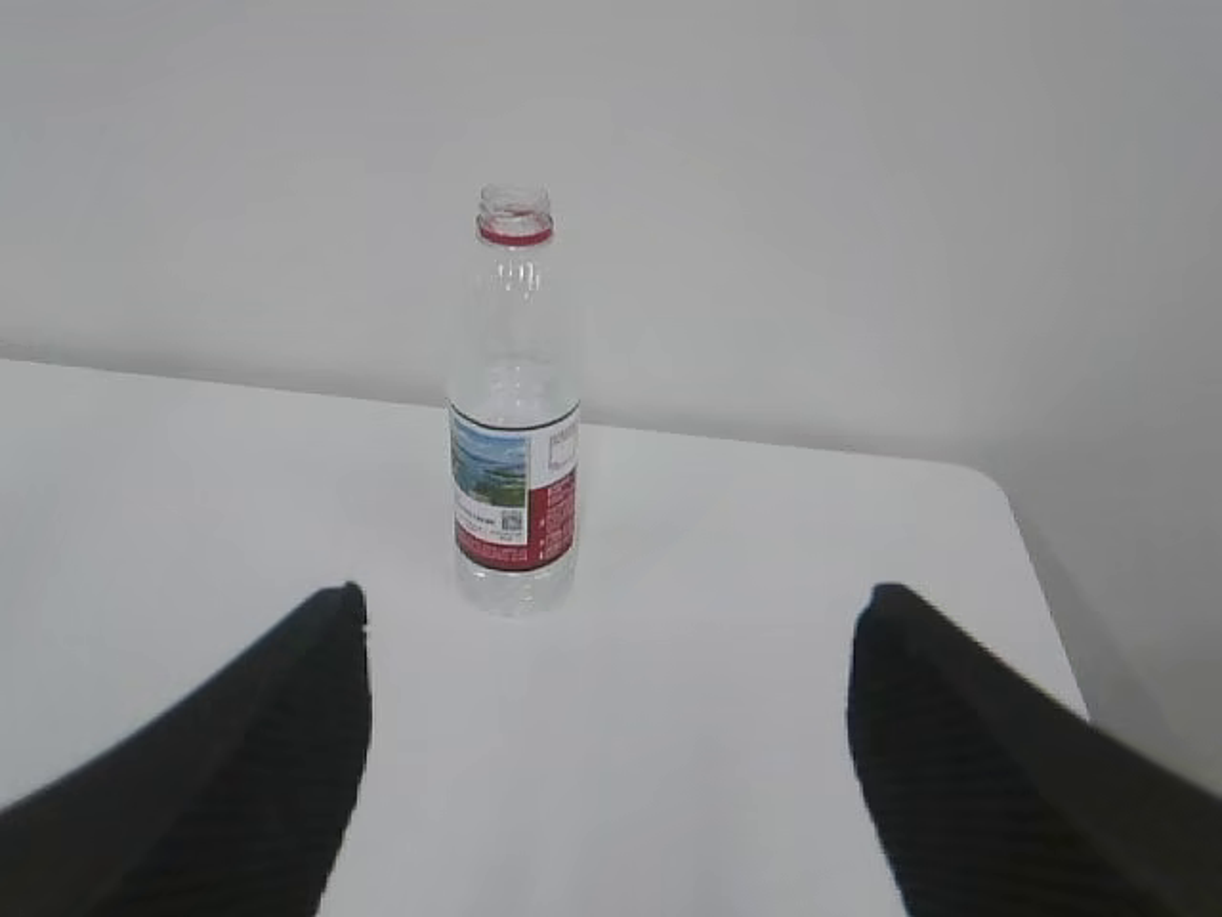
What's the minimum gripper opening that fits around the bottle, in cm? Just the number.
6.0
